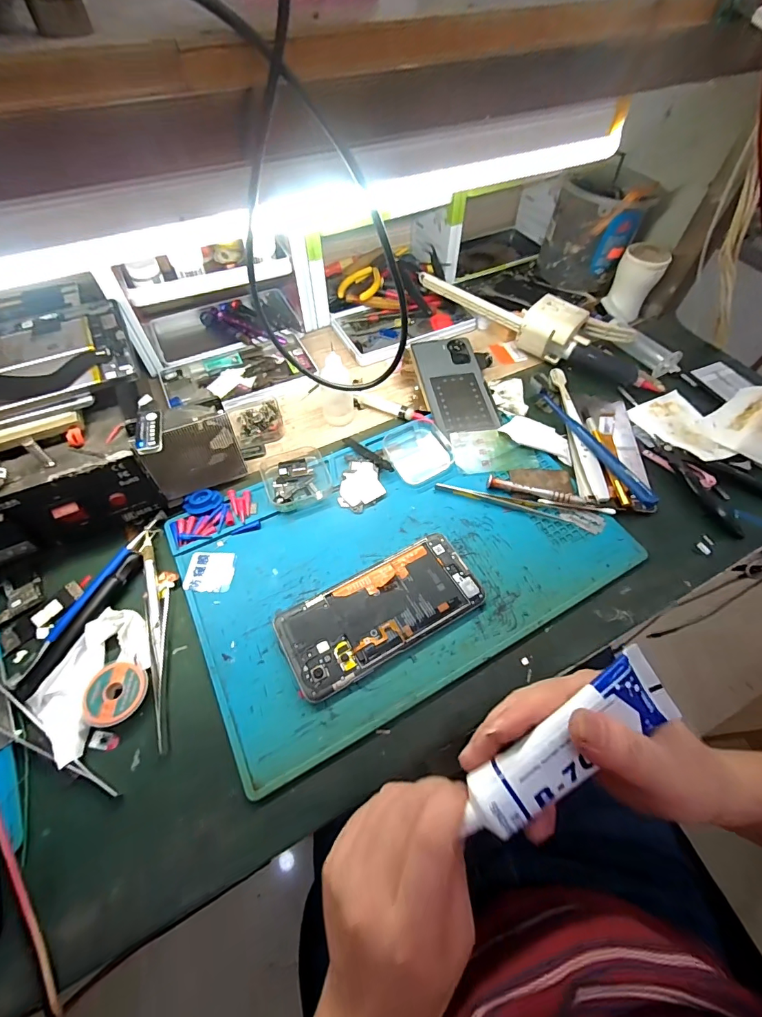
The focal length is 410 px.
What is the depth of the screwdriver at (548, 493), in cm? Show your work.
Edges: (487, 482), (595, 505)
Real size parallel to the image plane ≈ 10.8 cm
Apparent size = √((595 − 487)² + (505 − 482)²) = 110 px
Depth = focal length × real size / apparent size = 410 × 10.8 / 110 = 40.3 cm
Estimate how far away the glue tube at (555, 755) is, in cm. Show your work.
Edges: (462, 835), (668, 692)
Real size parallel to the image plane ≈ 12.8 cm
Apparent size = √((668 − 462)² + (835 − 692)²) = 251 px
Depth = focal length × real size / apparent size = 410 × 12.8 / 251 = 20.9 cm
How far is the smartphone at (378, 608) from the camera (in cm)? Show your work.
Edges: (288, 664), (469, 569)
Real size parallel to the image plane ≈ 17.0 cm
Apparent size = √((469 − 288)² + (664 − 569)²) = 204 px
Depth = focal length × real size / apparent size = 410 × 17.0 / 204 = 34.2 cm
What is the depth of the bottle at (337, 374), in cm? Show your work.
Edges: (333, 351), (339, 426)
Real size parallel to the image plane ≈ 8.2 cm
Apparent size = √((339 − 333)² + (426 − 351)²) = 75 px
Depth = focal length × real size / apparent size = 410 × 8.2 / 75 = 44.8 cm
